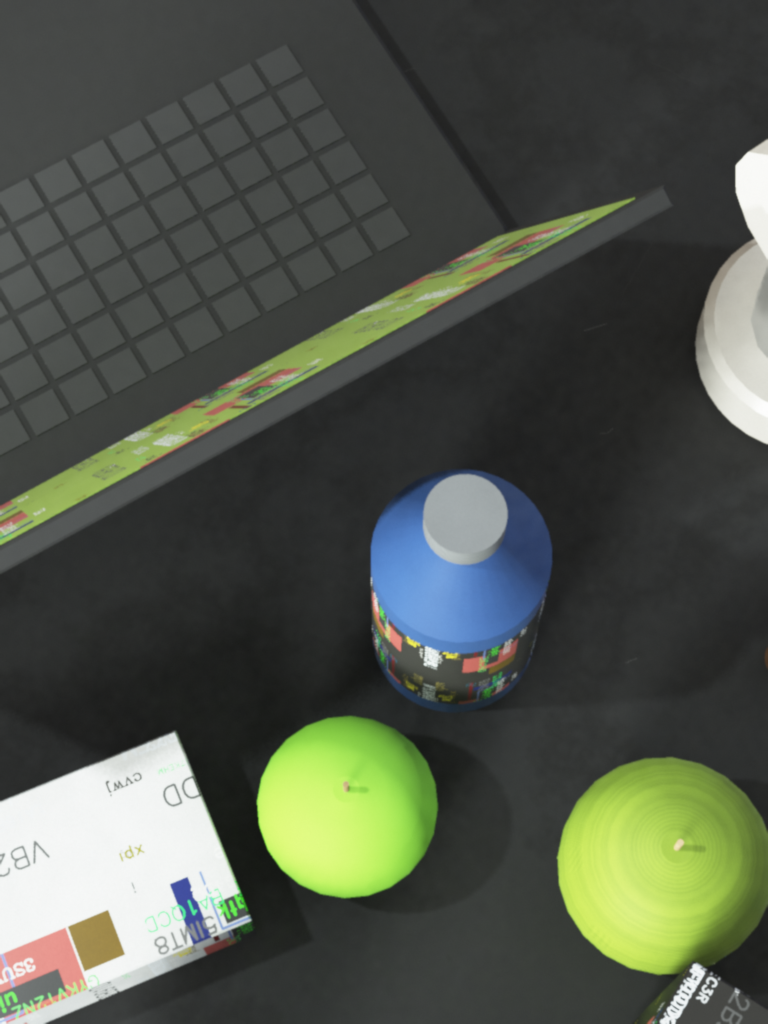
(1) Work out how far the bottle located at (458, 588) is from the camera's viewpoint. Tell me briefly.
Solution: The camera sees the bottle located at (458, 588) at a depth of 83 cm.
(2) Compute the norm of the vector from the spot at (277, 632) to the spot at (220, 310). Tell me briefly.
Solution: The spot at (220, 310) lies at a distance from the spot at (277, 632) of about 15 cm.
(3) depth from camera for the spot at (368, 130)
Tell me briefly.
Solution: The estimated depth of the spot at (368, 130) from the camera is 103 cm.
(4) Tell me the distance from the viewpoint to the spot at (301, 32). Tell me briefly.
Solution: The camera sees the spot at (301, 32) at a depth of 104 cm.
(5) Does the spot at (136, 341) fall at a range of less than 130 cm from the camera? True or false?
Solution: True.
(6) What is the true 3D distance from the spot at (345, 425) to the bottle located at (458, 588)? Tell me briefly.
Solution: From the spot at (345, 425) to the bottle located at (458, 588) it is 18 cm.
